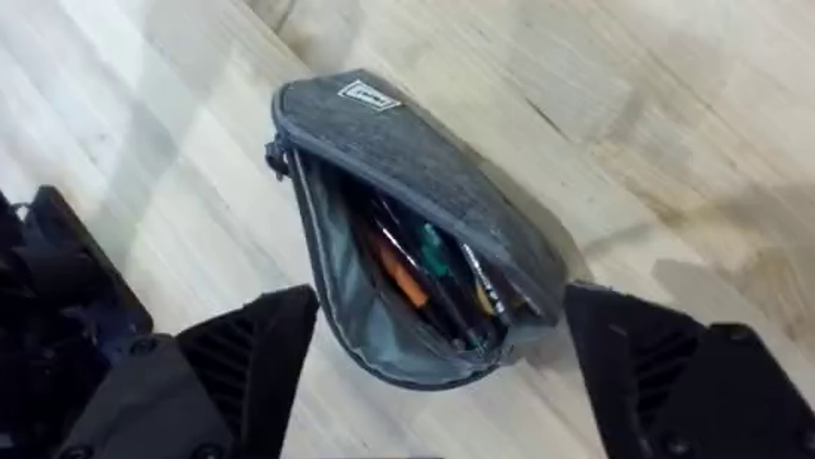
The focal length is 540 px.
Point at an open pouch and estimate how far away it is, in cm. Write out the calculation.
Pixel: (417, 244)
Edges: (270, 109), (506, 358)
Size in pixels = sqrt((506 - 270)^2 + (358 - 109)^2) = 343 px
True size ≈ 20.6 cm
Depth = focal length * true size / size in pixels = 540 * 20.6 / 343 = 32.4 cm
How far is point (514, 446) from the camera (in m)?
0.374
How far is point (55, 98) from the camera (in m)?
0.553
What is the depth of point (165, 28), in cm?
47.8
